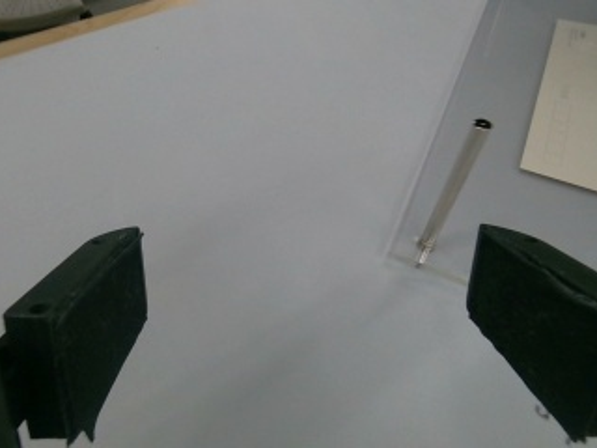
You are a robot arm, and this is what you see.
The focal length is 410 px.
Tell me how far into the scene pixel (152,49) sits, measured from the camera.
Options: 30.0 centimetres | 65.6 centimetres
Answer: 30.0 centimetres
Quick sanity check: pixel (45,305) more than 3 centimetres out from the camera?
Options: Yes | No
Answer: Yes
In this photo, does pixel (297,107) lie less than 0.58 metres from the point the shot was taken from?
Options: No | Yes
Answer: Yes
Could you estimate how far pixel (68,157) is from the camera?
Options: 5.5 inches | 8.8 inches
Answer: 8.8 inches
